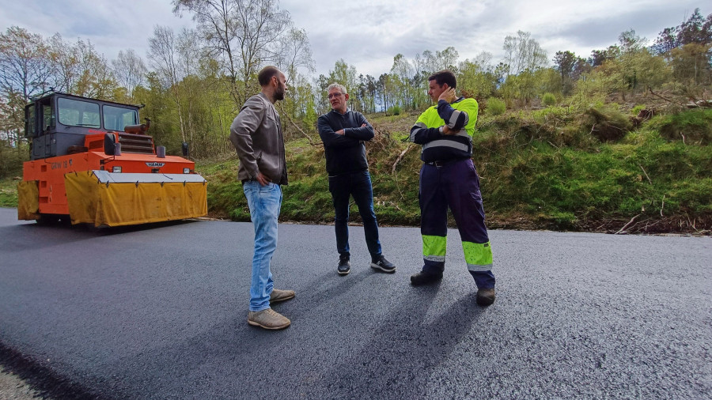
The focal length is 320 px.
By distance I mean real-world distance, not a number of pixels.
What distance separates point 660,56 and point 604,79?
11567 mm

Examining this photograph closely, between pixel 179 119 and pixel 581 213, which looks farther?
pixel 179 119

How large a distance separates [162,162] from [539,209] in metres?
8.16

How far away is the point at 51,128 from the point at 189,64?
22.2 m

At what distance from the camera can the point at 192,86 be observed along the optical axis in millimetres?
25922

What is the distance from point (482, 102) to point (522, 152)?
6081 millimetres

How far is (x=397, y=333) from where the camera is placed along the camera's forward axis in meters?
2.07

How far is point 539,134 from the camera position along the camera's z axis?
26.2ft

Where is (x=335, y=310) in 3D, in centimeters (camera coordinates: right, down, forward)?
(-16, 86, 248)

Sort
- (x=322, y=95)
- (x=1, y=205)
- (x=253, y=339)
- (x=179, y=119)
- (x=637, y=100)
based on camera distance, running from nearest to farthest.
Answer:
(x=253, y=339)
(x=637, y=100)
(x=1, y=205)
(x=179, y=119)
(x=322, y=95)

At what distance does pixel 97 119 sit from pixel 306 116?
77.4 feet

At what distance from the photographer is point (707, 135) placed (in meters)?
6.41

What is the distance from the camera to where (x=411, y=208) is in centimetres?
706

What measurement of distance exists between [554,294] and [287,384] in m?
2.12

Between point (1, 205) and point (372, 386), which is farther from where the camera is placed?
point (1, 205)

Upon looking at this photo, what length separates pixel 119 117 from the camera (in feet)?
26.5

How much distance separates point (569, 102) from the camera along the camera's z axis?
9.51 meters

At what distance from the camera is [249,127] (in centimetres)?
232

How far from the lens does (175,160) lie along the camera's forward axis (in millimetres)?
7766

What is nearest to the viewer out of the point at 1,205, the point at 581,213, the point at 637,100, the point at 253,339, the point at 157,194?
the point at 253,339

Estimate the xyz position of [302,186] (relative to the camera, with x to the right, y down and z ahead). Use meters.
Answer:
(-1.57, -0.38, 9.30)

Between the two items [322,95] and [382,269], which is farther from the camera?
[322,95]

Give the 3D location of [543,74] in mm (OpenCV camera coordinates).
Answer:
(14469, -9656, 24438)
